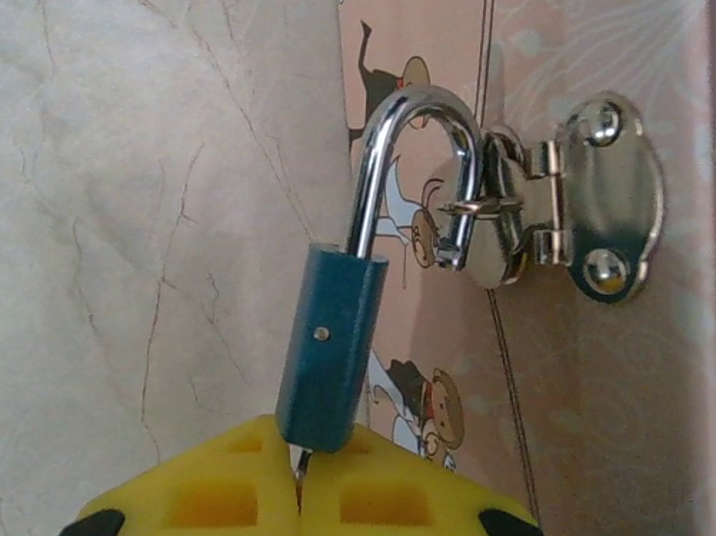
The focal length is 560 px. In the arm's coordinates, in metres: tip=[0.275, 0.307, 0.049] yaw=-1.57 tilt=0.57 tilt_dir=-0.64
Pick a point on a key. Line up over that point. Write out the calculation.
Key: at (300, 462)
Going straight down, the gripper lands at: (240, 392)
Gap right in the image ~ -0.005 m, ignoring height (the point only appears right of the landing spot because of the viewpoint)
Gap up in the image ~ 0.004 m
Image right, in the arm's axes = (cos(yaw), sin(yaw)) = (cos(-1.57), sin(-1.57)) = (0.001, -1.000)
Image up, in the arm's axes = (-sin(yaw), cos(yaw)) = (1.000, 0.001)
Move = gap right * image right + gap up * image up = -0.005 * (0.001, -1.000) + 0.004 * (1.000, 0.001) = (0.004, 0.005) m
Goal = tip + move = (0.275, 0.307) + (0.004, 0.005) = (0.279, 0.312) m
Length of the move = sqrt(0.004**2 + 0.005**2) = 0.006 m
Already lined up (within 0.02 m)? 0.006 < 0.02, so yes
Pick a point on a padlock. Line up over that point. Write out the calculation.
Padlock: at (330, 352)
Going straight down, the gripper lands at: (240, 392)
Gap right in the image ~ -0.004 m
Gap up in the image ~ 0.021 m
Image right, in the arm's axes = (cos(yaw), sin(yaw)) = (cos(-1.57), sin(-1.57)) = (0.001, -1.000)
Image up, in the arm's axes = (-sin(yaw), cos(yaw)) = (1.000, 0.001)
Move = gap right * image right + gap up * image up = -0.004 * (0.001, -1.000) + 0.021 * (1.000, 0.001) = (0.021, 0.004) m
Goal = tip + move = (0.275, 0.307) + (0.021, 0.004) = (0.296, 0.311) m
Length of the move = sqrt(0.021**2 + 0.004**2) = 0.021 m
Already lined up (within 0.02 m)? 0.021 >= 0.02, so no
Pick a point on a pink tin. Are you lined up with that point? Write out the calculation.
Pink tin: at (640, 395)
Going straight down, the gripper lands at: (240, 392)
Gap right in the image ~ 0.021 m
Gap up in the image ~ 0.019 m
Image right, in the arm's axes = (cos(yaw), sin(yaw)) = (cos(-1.57), sin(-1.57)) = (0.001, -1.000)
Image up, in the arm's axes = (-sin(yaw), cos(yaw)) = (1.000, 0.001)
Move = gap right * image right + gap up * image up = 0.021 * (0.001, -1.000) + 0.019 * (1.000, 0.001) = (0.019, -0.021) m
Goal = tip + move = (0.275, 0.307) + (0.019, -0.021) = (0.294, 0.286) m
Length of the move = sqrt(0.019**2 + (-0.021)**2) = 0.028 m
Lined up (within 0.02 m)? 0.028 >= 0.02, so no
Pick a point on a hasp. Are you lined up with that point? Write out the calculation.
Hasp: at (603, 216)
Going straight down, the gripper lands at: (240, 392)
Gap right in the image ~ 0.020 m
Gap up in the image ~ 0.037 m
Image right, in the arm's axes = (cos(yaw), sin(yaw)) = (cos(-1.57), sin(-1.57)) = (0.001, -1.000)
Image up, in the arm's axes = (-sin(yaw), cos(yaw)) = (1.000, 0.001)
Move = gap right * image right + gap up * image up = 0.020 * (0.001, -1.000) + 0.037 * (1.000, 0.001) = (0.037, -0.020) m
Goal = tip + move = (0.275, 0.307) + (0.037, -0.020) = (0.312, 0.287) m
Length of the move = sqrt(0.037**2 + (-0.020)**2) = 0.042 m
Lined up (within 0.02 m)? 0.042 >= 0.02, so no
